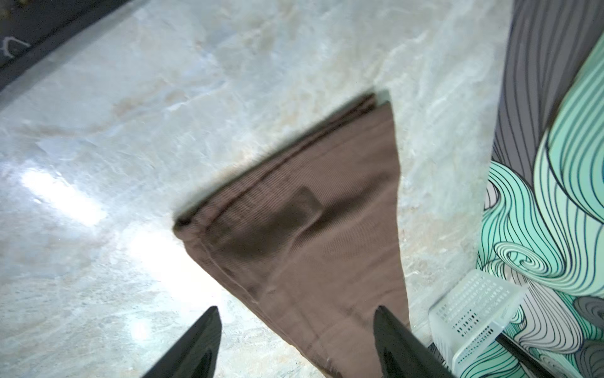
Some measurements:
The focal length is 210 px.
Q1. Along the approach direction, how far must the gripper still advance to reach the brown cloth @ x=292, y=235? Roughly is fine.
A1. 10 cm

